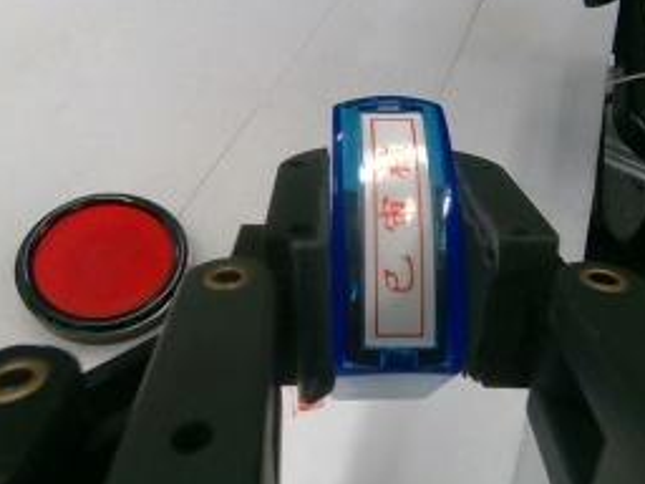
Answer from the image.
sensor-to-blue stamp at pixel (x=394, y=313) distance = 0.10m.
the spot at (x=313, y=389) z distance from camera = 0.10m.
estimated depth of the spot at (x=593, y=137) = 0.35m.
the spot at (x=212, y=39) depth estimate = 0.34m.
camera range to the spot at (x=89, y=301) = 0.22m.
